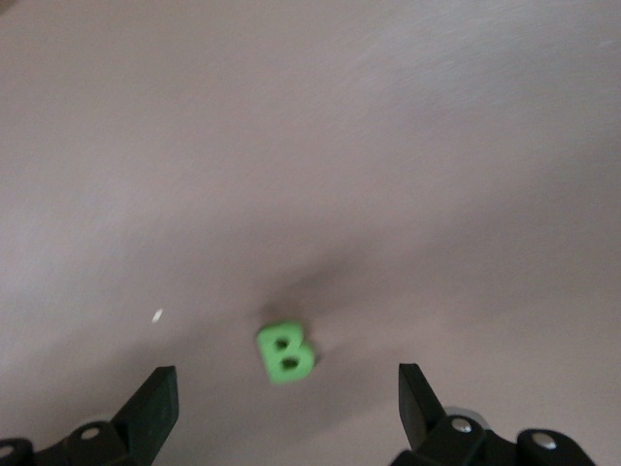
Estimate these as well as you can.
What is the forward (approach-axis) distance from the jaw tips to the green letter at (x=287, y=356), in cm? 3.2 cm
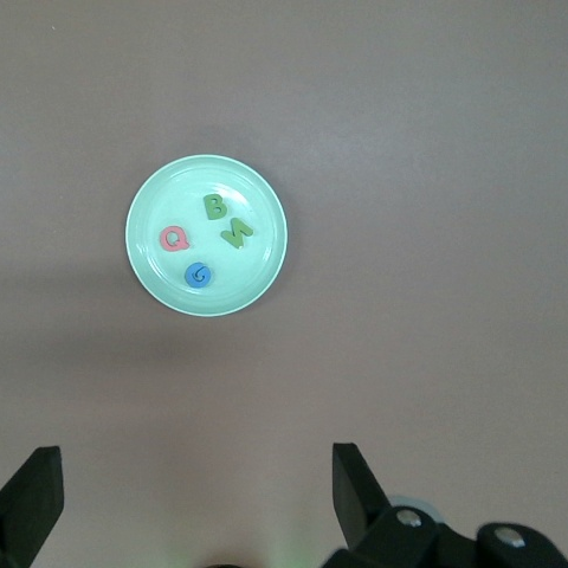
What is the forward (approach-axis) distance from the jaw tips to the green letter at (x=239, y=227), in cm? 42.4 cm
